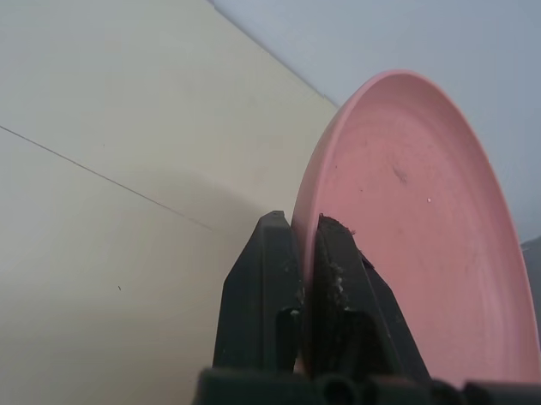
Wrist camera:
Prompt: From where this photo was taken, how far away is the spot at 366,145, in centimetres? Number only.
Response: 14.8

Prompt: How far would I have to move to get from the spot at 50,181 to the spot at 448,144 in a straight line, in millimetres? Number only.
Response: 225

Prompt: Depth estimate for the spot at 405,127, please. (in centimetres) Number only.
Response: 17.0

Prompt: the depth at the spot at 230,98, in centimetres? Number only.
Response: 32.7

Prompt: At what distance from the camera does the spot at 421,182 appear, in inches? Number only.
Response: 6.9

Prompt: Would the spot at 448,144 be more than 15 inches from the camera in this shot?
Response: No.

